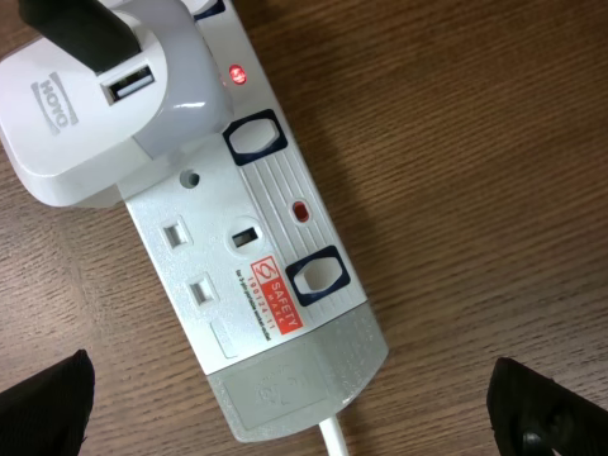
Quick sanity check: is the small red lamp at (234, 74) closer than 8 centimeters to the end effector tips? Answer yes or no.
no
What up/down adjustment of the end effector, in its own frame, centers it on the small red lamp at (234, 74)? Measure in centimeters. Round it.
It's 6 centimeters up in the gripper's frame.
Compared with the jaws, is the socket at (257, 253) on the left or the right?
The socket at (257, 253)? left.
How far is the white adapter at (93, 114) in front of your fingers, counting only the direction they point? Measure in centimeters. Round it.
Roughly 4 centimeters ahead of the tips.
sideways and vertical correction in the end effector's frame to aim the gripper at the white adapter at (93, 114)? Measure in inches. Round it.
It's 2 inches left and 2 inches up in the gripper's frame.
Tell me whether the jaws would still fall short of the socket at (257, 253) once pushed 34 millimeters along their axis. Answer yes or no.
yes
